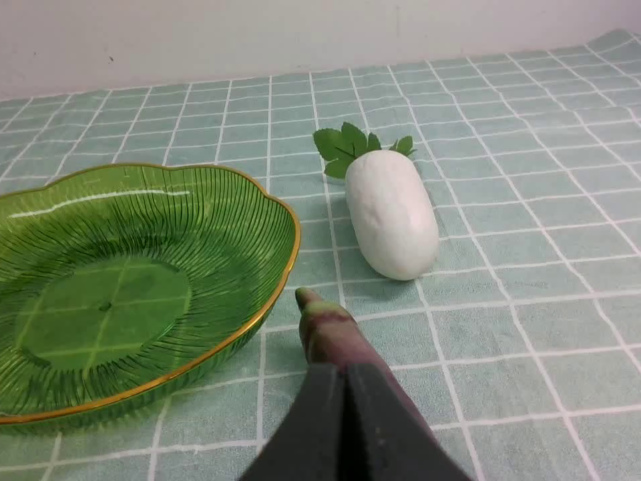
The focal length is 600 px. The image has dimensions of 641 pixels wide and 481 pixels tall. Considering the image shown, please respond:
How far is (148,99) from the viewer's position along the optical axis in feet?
2.338

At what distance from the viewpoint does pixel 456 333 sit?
13.13 inches

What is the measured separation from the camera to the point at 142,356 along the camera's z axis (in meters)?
0.337

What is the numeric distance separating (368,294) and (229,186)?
136 mm

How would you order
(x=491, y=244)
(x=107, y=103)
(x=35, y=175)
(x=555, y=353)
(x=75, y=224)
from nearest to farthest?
(x=555, y=353) < (x=491, y=244) < (x=75, y=224) < (x=35, y=175) < (x=107, y=103)

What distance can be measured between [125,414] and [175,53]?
0.554 metres

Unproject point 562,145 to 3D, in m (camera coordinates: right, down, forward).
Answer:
(0.207, -0.081, 0.521)

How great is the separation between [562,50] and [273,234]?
532 mm

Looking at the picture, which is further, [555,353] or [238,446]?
[555,353]

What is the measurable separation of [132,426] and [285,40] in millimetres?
556

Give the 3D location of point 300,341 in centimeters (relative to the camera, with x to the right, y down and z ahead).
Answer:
(-1.1, 5.6, 33.5)

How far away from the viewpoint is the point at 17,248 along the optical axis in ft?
1.368

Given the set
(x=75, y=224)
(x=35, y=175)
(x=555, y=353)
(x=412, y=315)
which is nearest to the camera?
(x=555, y=353)

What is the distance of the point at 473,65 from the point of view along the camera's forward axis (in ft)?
2.376

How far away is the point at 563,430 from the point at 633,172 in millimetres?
277

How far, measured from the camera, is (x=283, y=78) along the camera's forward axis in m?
0.746

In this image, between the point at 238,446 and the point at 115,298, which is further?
the point at 115,298

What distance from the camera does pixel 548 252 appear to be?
0.391 m

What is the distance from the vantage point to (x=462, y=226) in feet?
1.394

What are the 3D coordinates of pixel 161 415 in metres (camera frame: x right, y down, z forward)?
(-0.078, 0.086, 0.297)

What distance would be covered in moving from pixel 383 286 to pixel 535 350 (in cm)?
9.8

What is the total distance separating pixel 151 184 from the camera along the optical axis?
452 mm

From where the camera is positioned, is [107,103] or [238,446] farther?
[107,103]
